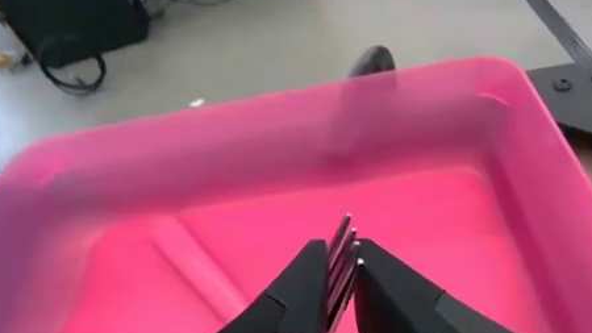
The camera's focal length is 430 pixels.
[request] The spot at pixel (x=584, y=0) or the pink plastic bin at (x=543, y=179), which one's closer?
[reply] pink plastic bin at (x=543, y=179)
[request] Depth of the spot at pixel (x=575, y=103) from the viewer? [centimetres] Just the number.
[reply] 21.2
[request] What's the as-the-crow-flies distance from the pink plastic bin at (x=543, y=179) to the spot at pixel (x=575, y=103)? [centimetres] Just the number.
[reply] 7.3
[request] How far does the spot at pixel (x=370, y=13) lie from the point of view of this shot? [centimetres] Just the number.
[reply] 196.5
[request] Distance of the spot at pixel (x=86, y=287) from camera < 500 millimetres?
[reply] Yes
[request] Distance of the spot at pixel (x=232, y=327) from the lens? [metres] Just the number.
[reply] 0.062
